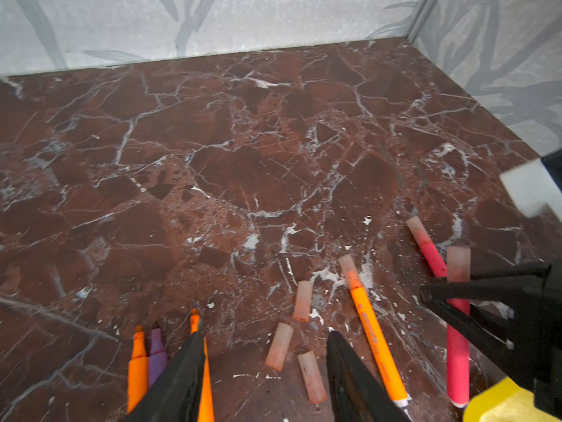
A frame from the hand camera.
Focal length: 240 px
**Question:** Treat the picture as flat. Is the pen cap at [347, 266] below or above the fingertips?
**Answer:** above

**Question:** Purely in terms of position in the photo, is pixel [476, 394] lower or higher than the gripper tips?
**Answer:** lower

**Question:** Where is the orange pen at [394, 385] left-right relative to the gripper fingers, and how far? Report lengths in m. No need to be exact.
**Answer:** right by 0.12 m

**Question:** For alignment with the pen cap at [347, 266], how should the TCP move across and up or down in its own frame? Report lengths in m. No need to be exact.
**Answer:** right by 0.09 m, down by 0.08 m

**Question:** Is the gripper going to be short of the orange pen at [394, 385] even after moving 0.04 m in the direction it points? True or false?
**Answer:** true

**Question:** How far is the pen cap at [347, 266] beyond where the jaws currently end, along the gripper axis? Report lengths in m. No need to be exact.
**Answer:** 0.15 m

